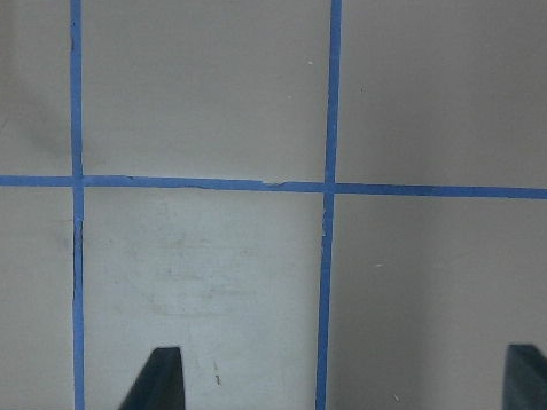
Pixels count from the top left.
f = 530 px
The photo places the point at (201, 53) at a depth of 0.513 meters.
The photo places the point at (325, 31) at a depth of 0.508 meters.
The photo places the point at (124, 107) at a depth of 0.517 meters.
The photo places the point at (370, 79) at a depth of 0.506 meters.
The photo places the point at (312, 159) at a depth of 0.509 meters.
